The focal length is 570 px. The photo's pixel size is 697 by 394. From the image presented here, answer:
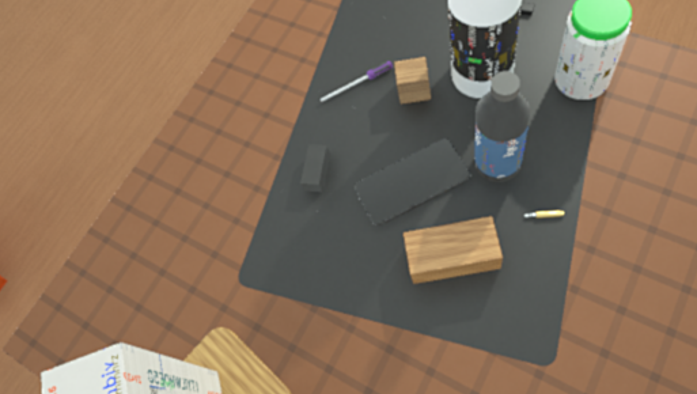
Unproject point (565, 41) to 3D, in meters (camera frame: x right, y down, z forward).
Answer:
(0.275, -0.197, 0.707)

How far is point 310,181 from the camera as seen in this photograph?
78.0cm

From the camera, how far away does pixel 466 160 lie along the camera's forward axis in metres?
0.775

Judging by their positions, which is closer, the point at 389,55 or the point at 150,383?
the point at 150,383

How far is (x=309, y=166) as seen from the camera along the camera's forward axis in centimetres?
79.0

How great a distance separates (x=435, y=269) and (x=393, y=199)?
12.8 cm

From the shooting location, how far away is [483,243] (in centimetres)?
67.9

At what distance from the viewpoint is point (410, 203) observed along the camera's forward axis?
758mm

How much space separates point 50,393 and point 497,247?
0.478m

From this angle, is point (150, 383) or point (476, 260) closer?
point (150, 383)

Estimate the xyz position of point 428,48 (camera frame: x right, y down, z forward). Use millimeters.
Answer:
(124, -229, 862)

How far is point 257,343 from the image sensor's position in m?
0.732

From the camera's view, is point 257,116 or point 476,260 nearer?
point 476,260

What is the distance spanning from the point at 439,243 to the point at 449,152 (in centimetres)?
14.9

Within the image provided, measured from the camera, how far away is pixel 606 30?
0.652 m

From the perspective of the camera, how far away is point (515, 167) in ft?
2.392

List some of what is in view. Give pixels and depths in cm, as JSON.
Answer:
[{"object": "block", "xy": [453, 250], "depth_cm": 68.3}, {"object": "bottle", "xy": [502, 128], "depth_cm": 63.4}]

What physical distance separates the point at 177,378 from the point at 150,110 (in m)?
1.792
